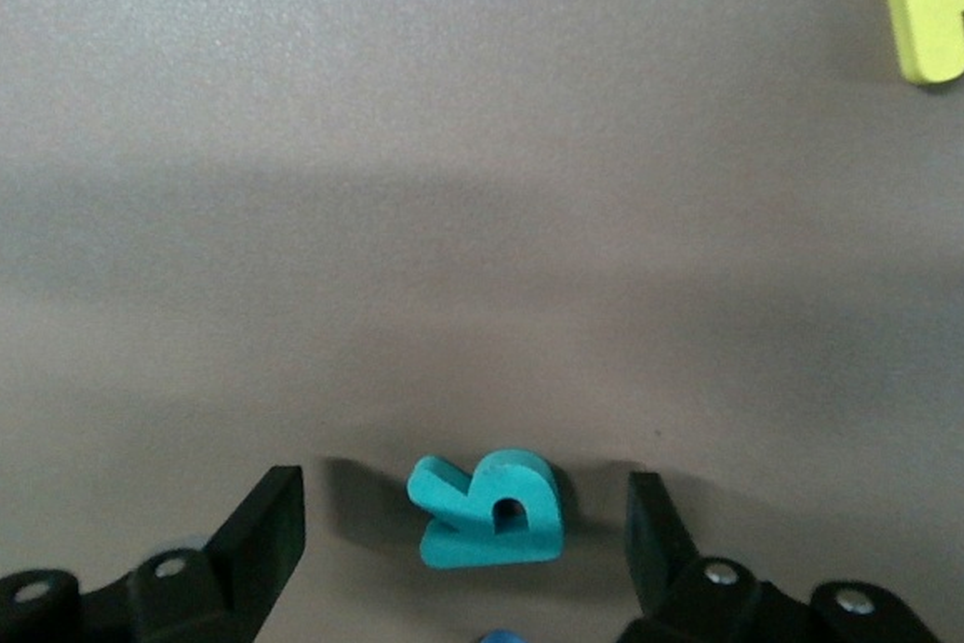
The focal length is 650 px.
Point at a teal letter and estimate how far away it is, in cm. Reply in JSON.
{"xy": [490, 512], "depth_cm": 14.7}
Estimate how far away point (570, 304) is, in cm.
14.4
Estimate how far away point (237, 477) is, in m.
0.16
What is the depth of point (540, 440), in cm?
15.1
